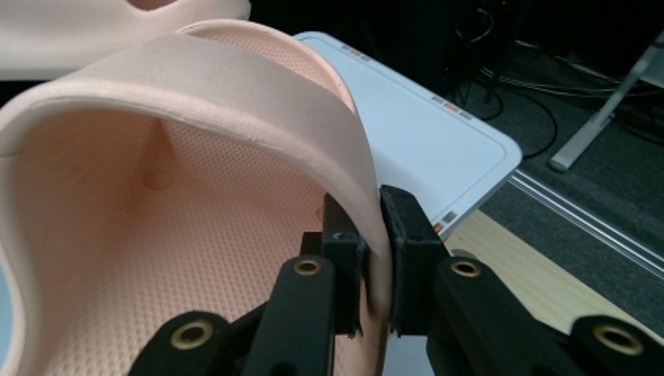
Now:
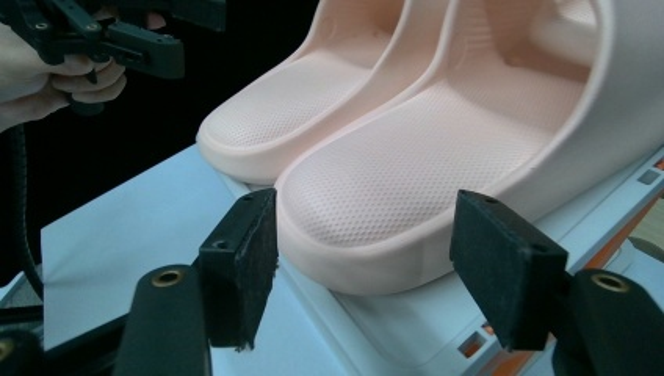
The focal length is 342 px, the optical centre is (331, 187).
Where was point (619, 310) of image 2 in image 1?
on the gripper
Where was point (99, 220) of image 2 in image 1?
out of view
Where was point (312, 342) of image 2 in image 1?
hidden
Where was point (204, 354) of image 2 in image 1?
on the gripper
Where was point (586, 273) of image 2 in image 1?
on the gripper
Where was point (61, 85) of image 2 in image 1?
out of view
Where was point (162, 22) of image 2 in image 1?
out of view
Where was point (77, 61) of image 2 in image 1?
out of view
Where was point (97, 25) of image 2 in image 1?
out of view
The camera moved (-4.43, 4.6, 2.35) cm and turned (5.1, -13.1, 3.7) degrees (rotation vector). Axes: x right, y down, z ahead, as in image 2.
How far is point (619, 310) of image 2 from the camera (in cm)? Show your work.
Same point in image 1: it moves with the camera, so can't triangulate
Depth ≈ 5.7 cm
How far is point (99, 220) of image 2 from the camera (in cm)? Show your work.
Same point in image 1: out of view, so can't triangulate
Depth ≈ 49.9 cm
